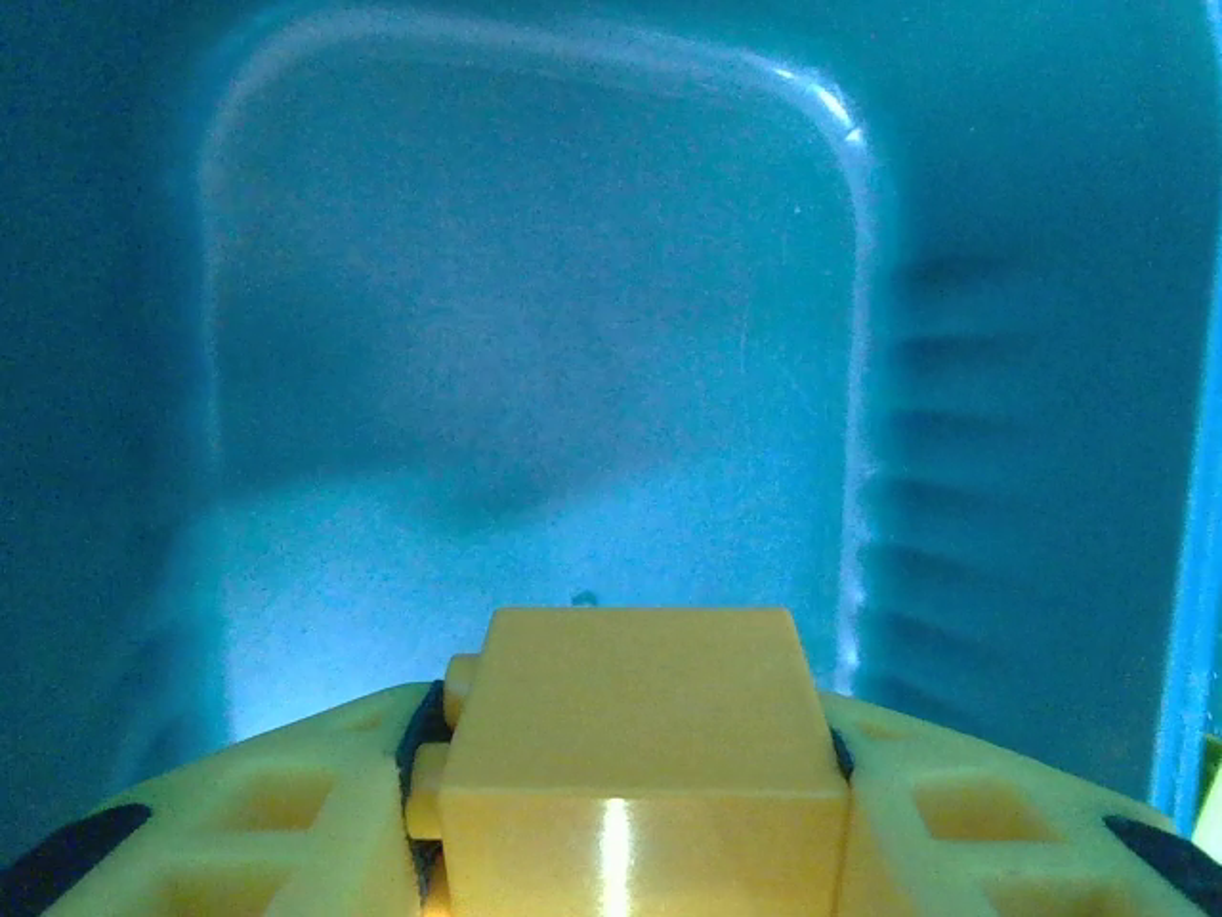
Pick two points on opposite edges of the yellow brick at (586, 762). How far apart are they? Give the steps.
Real size ≈ 3.7 cm
Endpoints: (447, 762), (839, 762)
Size in the image = 839 - 447 = 392 px
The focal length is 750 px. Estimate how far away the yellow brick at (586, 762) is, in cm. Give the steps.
Depth = focal length · real size / size in the image = 750 · 3.7 / 392 = 7.1 cm
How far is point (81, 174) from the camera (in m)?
0.094
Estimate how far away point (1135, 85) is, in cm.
10.9
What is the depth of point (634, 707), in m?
0.076
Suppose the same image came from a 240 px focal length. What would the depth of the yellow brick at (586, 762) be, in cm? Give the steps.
Depth = focal length · real size / size in the image = 240 · 3.7 / 392 = 2.3 cm
